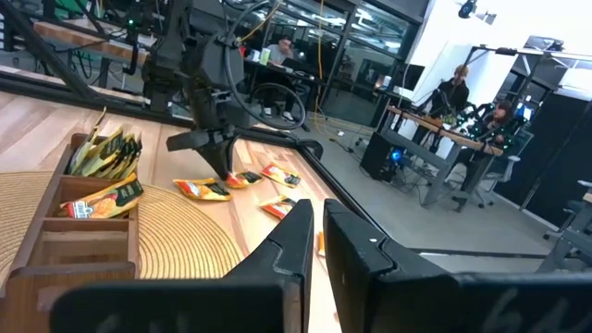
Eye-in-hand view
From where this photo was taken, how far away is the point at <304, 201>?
It's about 10.5 centimeters away.
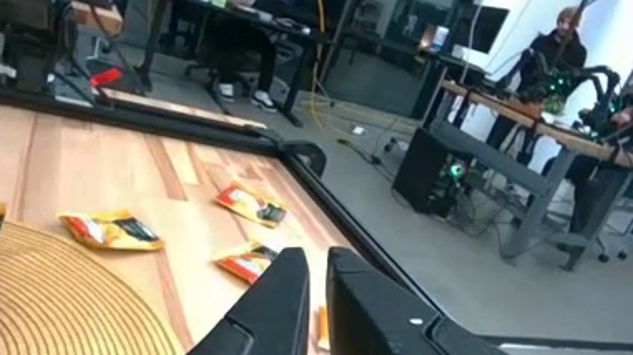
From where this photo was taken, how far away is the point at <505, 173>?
It's about 341.8 centimeters away.
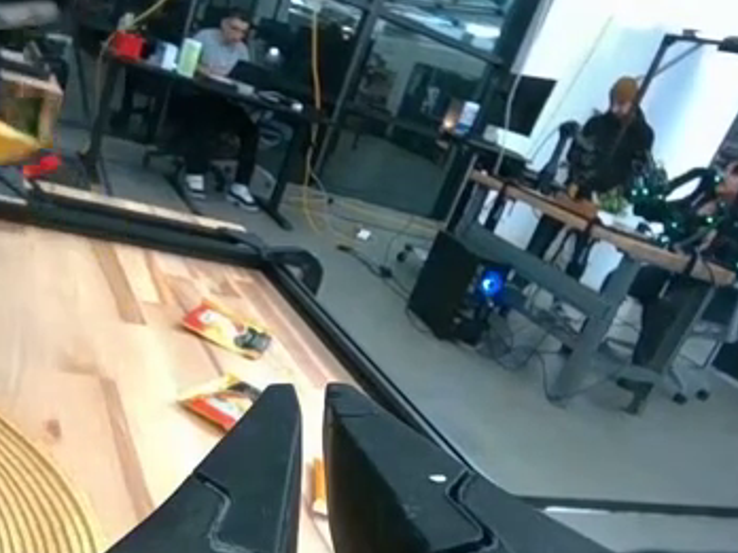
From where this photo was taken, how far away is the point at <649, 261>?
It's about 324.7 centimeters away.
